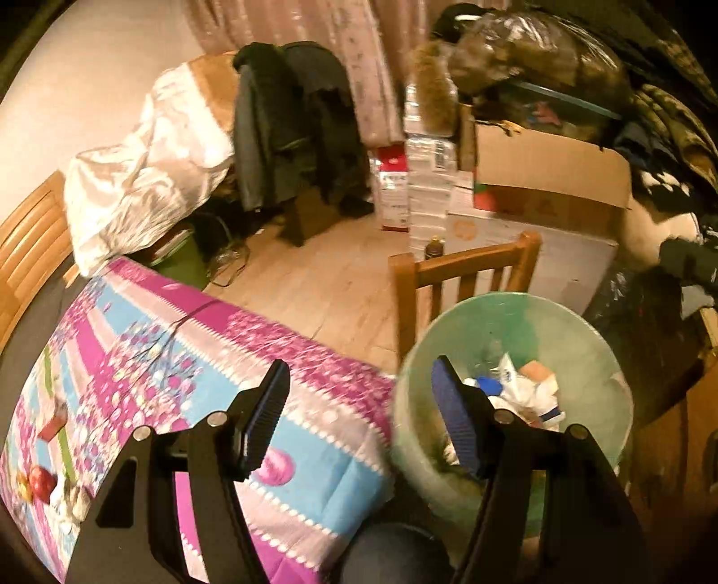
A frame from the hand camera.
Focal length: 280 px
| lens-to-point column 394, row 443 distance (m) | 0.23 |
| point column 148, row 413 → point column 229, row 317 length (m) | 0.19 |
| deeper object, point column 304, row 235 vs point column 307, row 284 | point column 304, row 235 |
